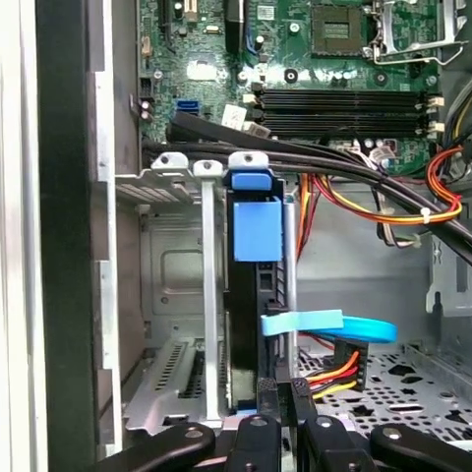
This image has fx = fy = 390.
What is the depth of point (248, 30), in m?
0.29
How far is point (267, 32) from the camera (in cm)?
31.2
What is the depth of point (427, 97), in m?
0.31
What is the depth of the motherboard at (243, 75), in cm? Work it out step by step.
True span ~ 24.2 cm
Edge pixels: (139, 66), (436, 92)
Apparent span = sqrt((436 - 139)**2 + (92 - 66)**2) = 298 px
Distance from the camera = focal length * true span / apparent span = 390 * 24.2 / 298 = 31.7 cm
